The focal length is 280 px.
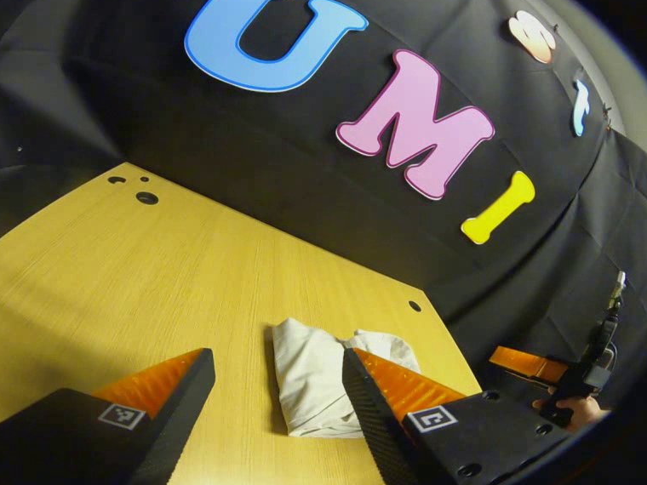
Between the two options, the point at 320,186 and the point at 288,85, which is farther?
the point at 320,186

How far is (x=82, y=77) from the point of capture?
1.019 ft

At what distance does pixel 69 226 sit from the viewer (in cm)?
31.0

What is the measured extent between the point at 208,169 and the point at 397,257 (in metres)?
0.62

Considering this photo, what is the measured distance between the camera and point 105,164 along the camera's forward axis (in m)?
0.49

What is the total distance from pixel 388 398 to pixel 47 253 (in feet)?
1.51

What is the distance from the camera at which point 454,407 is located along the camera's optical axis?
7.5cm

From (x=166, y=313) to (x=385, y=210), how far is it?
22.75 inches

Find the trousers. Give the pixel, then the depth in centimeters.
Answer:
(316, 384), 33.6 centimeters

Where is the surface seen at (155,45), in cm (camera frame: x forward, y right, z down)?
(33.4, -32.3, -46.2)

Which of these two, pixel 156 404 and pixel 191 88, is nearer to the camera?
pixel 156 404

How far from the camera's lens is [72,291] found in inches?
9.58

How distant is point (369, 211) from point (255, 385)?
1.759ft

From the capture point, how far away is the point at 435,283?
94.6 centimetres

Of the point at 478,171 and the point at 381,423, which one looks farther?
the point at 478,171

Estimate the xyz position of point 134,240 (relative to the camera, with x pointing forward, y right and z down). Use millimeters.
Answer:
(395, -330, -1)

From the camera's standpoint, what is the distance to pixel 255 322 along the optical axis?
0.42 meters

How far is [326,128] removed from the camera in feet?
1.79
